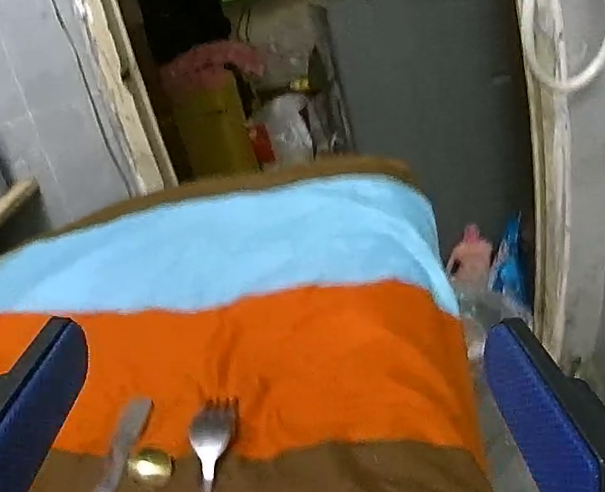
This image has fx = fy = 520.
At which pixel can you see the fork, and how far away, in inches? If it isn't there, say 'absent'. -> column 213, row 440, 11.1 in
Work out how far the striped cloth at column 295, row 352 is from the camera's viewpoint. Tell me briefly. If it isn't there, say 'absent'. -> 13.9 in from the camera.
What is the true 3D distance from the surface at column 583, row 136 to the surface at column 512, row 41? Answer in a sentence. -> I get 8.5 in.
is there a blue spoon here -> No
